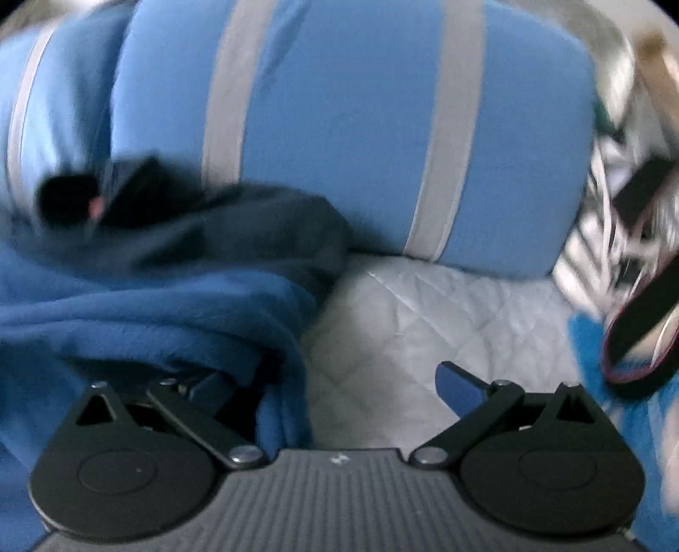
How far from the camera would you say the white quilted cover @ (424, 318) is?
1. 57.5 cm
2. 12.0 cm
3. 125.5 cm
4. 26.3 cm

4.

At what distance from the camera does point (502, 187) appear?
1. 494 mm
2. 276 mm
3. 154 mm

2.

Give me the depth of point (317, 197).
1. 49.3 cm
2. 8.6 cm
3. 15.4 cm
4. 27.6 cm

4.

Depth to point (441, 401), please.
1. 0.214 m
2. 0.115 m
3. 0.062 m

1.

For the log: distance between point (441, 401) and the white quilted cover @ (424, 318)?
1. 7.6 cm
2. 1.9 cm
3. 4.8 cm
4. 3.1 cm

1.

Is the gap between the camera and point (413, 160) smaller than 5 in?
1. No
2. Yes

1.

